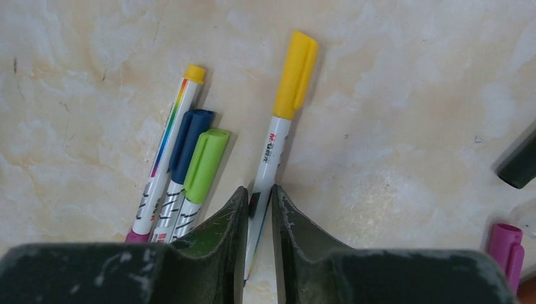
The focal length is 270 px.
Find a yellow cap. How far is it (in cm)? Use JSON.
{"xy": [300, 59], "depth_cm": 12.8}
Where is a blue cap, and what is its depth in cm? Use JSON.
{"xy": [198, 117], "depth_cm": 13.8}
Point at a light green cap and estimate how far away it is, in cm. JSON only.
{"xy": [211, 144], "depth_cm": 13.9}
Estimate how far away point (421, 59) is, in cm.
13.0
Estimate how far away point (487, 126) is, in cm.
13.2
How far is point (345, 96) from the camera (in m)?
0.138
